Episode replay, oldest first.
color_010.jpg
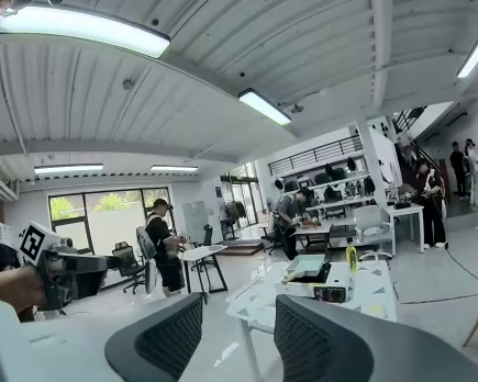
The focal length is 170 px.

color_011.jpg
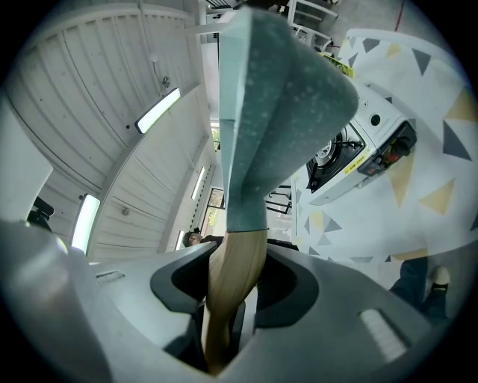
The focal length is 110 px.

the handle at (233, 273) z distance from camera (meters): 0.07
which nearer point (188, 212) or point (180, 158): point (180, 158)
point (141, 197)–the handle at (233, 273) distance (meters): 2.47
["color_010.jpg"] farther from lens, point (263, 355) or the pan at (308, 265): point (263, 355)
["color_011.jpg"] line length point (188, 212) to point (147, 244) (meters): 2.21
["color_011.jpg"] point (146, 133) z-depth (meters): 1.36
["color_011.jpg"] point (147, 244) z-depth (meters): 1.97
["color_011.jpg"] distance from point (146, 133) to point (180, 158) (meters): 1.56
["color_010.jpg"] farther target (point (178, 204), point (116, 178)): point (178, 204)
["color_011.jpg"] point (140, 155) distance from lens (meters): 1.55
